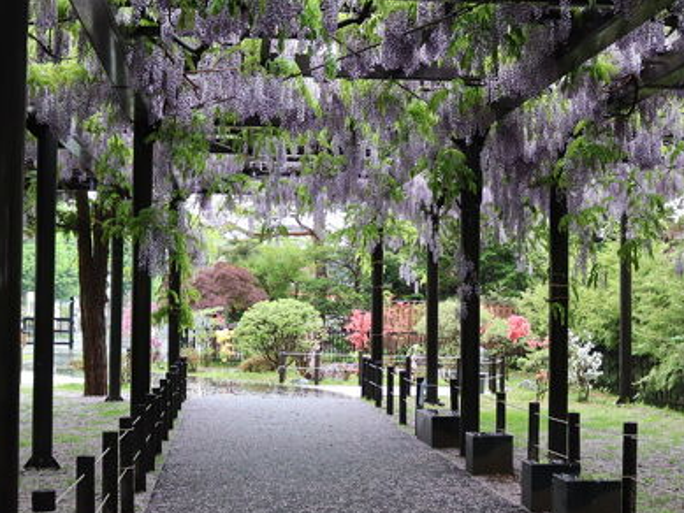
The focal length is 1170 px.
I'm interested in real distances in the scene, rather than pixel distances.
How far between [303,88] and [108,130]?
8.50 ft

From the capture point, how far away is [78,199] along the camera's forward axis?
722 inches

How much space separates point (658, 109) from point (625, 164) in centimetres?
192

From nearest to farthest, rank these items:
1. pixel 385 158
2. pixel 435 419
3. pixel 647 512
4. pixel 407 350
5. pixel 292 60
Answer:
1. pixel 647 512
2. pixel 292 60
3. pixel 435 419
4. pixel 385 158
5. pixel 407 350

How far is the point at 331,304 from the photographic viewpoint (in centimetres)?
2895

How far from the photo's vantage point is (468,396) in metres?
10.5

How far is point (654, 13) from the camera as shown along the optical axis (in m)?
6.02

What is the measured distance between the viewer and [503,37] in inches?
270

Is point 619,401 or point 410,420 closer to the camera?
point 410,420

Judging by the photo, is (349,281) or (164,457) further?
(349,281)

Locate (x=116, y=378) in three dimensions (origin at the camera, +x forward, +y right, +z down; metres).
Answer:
(17.57, -3.34, 1.81)

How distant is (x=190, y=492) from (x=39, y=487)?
1.13 m

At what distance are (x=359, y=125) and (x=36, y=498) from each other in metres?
7.66

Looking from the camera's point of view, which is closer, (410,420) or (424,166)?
(424,166)

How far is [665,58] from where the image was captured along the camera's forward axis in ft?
26.0

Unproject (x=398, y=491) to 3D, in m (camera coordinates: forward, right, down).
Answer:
(8.63, 0.42, 1.73)

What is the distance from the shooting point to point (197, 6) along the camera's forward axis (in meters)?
7.25

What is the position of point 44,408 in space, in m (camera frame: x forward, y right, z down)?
(9.29, -2.32, 1.19)

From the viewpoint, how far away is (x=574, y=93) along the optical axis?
877 cm

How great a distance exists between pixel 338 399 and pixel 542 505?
11064 millimetres

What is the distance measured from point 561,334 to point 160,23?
4173mm

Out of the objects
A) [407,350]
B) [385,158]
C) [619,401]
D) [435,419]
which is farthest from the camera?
[407,350]

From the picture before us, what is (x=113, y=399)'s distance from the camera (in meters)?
17.6
